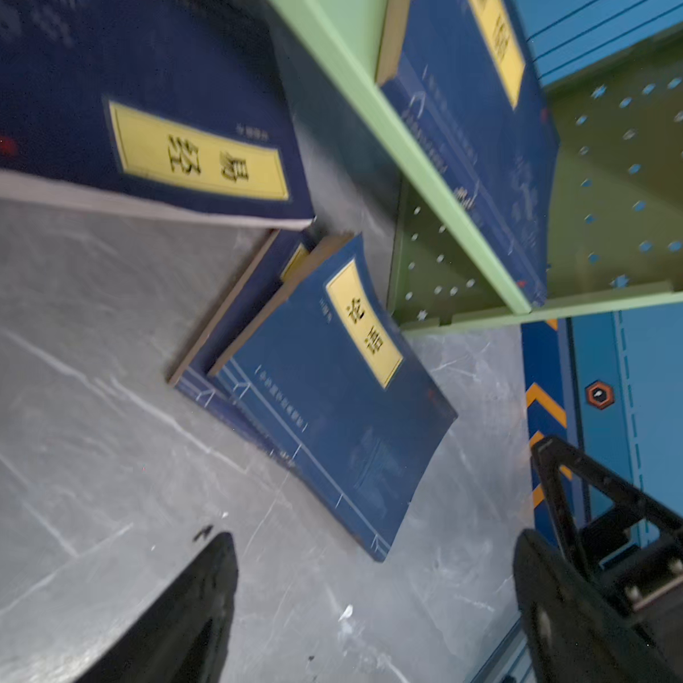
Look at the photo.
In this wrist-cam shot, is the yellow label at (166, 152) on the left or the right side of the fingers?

I'm going with left.

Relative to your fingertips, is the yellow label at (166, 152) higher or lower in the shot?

In the shot, the yellow label at (166, 152) appears higher than the fingertips.

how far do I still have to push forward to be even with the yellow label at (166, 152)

Still 0.147 m.

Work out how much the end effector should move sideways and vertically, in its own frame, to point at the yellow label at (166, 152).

Move 0.102 m left and 0.078 m up.

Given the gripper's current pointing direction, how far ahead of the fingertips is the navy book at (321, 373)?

0.149 m ahead.

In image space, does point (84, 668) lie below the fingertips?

Yes.

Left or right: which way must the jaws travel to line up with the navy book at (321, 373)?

I'm going with left.

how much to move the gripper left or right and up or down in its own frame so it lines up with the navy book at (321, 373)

You'd move 0.034 m left and 0.044 m down.

